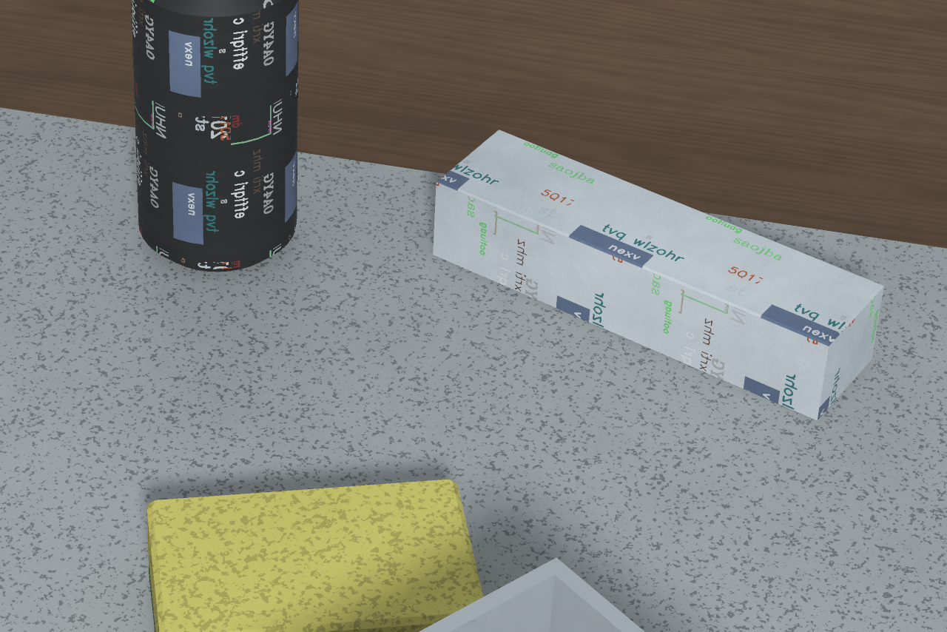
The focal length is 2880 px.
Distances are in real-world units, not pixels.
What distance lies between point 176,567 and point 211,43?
0.735 feet

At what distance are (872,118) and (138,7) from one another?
1571mm

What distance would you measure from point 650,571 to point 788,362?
0.115 meters

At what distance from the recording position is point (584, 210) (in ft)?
3.831

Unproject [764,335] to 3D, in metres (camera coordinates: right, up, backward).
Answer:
(0.113, -0.008, -1.122)

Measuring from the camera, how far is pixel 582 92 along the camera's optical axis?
8.608 feet

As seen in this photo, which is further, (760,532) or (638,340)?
(638,340)

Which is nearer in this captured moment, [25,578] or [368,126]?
[25,578]

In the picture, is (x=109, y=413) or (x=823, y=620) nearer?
(x=823, y=620)

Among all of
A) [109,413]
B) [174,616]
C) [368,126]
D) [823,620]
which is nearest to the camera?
[174,616]

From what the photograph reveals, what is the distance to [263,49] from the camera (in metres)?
1.123

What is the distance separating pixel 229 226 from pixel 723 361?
20.7 cm

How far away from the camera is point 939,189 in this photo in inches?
99.54

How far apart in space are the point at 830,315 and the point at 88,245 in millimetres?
311

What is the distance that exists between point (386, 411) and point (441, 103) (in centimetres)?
149.4

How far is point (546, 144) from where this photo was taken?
2.555m

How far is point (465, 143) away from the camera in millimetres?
2550

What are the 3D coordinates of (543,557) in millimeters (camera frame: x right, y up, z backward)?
(26, -89, -1061)

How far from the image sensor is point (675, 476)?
1100 millimetres

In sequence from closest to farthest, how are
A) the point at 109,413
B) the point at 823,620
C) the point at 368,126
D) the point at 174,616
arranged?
the point at 174,616
the point at 823,620
the point at 109,413
the point at 368,126

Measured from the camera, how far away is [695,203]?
249.5 cm

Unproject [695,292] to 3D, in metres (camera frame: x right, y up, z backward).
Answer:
(0.087, 0.009, -1.131)

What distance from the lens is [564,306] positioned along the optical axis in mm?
1175
